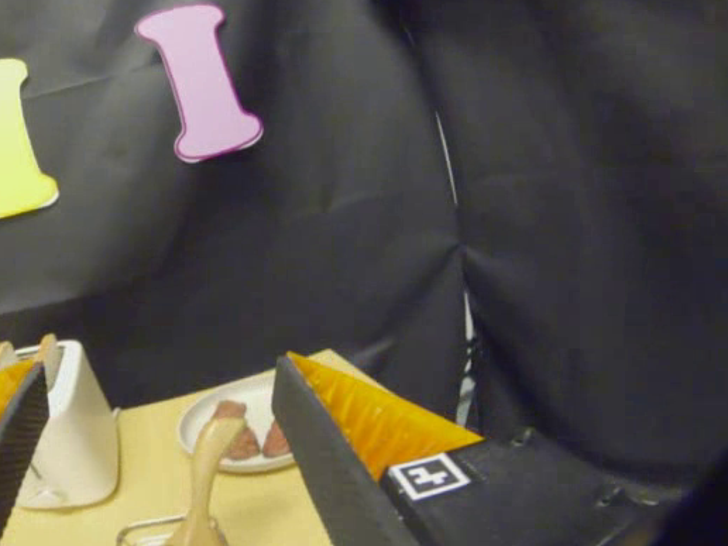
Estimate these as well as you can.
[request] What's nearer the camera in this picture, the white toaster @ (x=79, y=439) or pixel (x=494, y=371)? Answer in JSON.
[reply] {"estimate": "white toaster @ (x=79, y=439)"}
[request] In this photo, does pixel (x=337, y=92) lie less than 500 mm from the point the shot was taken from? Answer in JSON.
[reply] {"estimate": false}
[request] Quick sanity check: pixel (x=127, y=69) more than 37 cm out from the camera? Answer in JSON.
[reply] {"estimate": true}
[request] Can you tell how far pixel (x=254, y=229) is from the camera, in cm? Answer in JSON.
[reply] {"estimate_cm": 77.6}
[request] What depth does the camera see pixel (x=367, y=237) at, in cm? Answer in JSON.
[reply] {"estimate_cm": 88.6}
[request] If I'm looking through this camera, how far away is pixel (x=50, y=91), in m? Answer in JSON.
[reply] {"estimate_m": 0.530}
